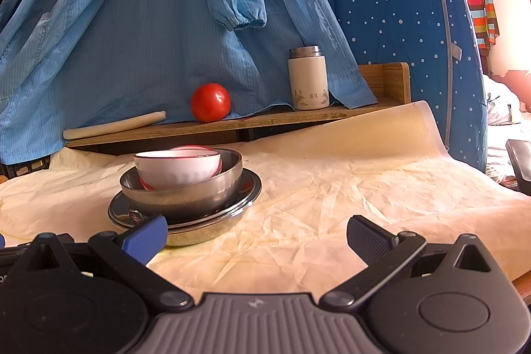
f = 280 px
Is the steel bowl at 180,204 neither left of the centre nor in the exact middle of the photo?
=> no
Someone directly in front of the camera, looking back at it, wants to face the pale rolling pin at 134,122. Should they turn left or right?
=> right
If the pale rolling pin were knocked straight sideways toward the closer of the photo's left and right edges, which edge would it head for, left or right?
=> left
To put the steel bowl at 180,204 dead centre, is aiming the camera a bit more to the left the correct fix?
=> yes
